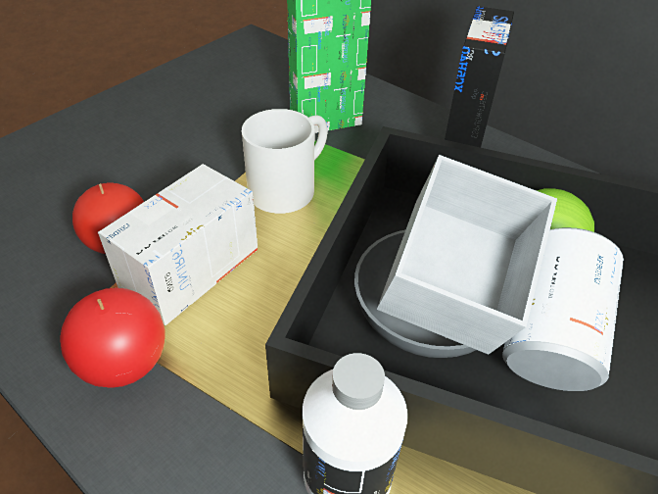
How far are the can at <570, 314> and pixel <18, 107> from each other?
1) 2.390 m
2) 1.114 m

1

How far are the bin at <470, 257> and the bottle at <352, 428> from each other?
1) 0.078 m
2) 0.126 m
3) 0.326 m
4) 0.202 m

4

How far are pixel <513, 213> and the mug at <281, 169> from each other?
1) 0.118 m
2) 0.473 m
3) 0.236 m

3

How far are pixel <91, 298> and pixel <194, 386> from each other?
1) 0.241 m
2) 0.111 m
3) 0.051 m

2

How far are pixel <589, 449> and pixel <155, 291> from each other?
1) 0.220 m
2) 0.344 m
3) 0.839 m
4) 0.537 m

2

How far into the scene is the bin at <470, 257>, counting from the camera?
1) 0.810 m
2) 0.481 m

2

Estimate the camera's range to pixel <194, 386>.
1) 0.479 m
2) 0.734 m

1

